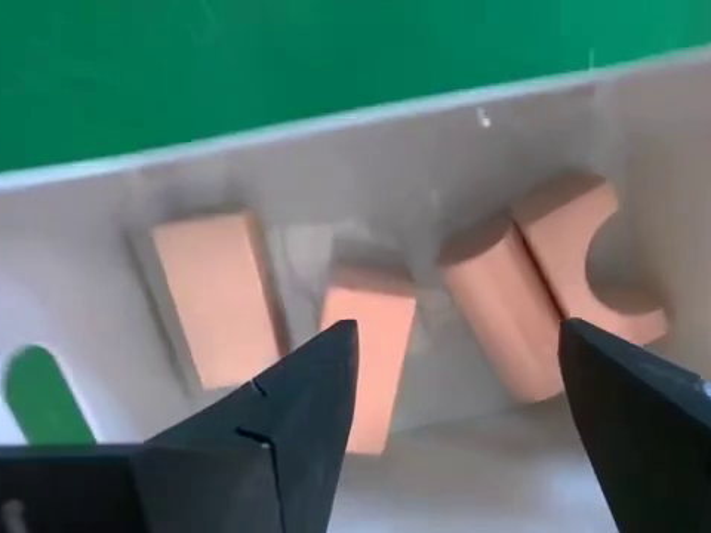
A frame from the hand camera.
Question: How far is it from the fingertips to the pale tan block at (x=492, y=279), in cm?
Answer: 5.7

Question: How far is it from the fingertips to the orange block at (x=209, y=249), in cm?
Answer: 10.0

